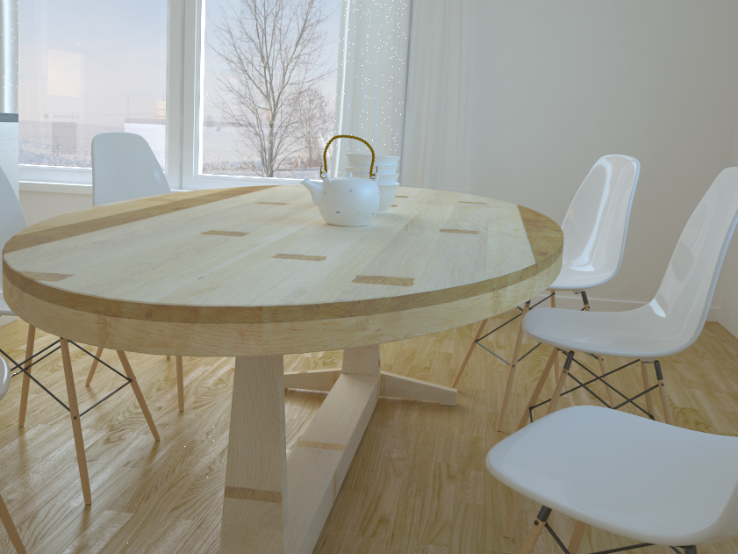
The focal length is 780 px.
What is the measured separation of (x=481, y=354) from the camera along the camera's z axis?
3.41 meters

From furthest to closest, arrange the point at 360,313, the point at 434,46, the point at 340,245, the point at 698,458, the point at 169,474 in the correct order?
1. the point at 434,46
2. the point at 169,474
3. the point at 340,245
4. the point at 698,458
5. the point at 360,313

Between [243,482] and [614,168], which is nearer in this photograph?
[243,482]

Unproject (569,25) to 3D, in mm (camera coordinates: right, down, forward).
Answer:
(1070, -1333, 4018)

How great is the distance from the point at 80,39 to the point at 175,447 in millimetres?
3136

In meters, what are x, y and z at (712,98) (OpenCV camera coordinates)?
(1.80, -0.93, 3.98)

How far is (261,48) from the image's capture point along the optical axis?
4.40 meters

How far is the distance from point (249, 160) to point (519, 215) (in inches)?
104

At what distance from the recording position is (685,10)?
3914mm

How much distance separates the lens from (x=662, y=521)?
3.41 feet

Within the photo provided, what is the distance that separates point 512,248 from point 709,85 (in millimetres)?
2970

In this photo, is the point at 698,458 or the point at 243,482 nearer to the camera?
the point at 698,458

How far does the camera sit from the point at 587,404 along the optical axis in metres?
2.83

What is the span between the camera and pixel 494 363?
129 inches

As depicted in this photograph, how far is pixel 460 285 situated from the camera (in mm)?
1183

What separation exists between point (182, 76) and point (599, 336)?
10.8ft

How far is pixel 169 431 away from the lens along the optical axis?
245cm

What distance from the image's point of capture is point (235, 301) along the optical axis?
1.01 metres

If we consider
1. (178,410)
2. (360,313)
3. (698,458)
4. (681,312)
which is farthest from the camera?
(178,410)

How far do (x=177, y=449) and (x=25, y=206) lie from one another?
9.72 feet

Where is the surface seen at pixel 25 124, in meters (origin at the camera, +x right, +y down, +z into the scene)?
(-2.09, -0.93, 4.71)

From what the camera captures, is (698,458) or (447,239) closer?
(698,458)

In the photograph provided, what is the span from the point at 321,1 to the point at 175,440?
2807 mm
